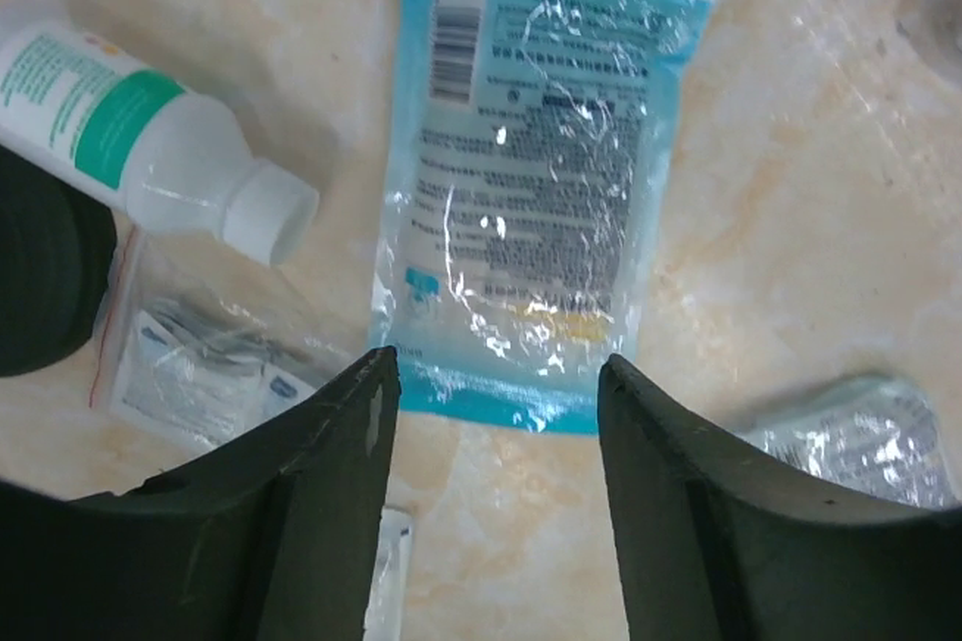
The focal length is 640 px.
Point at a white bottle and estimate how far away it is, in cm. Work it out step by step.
Position in the image: (55, 96)
Endpoints: (97, 197), (169, 78)
Apparent size = sqrt((169 - 97)^2 + (197 - 78)^2) = 139 px
Real size ≈ 4.0 cm
Distance from the camera = focal length * real size / apparent size = 640 * 4.0 / 139 = 18.4 cm
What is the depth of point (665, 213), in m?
0.207
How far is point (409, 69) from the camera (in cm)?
19.6
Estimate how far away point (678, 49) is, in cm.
18.5
